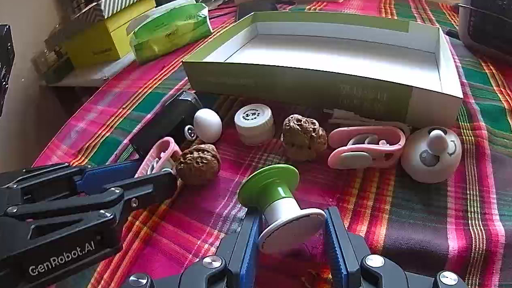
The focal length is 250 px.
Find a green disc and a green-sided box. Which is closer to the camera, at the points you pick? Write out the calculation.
Green disc: pixel (272, 184), depth ≈ 11.6 cm
Green-sided box: pixel (371, 67), depth ≈ 23.0 cm
Comparison: 11.6 < 23.0
Closer to the camera: green disc
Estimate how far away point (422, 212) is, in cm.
12.6
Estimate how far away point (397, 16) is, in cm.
35.1
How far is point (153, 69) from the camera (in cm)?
30.8
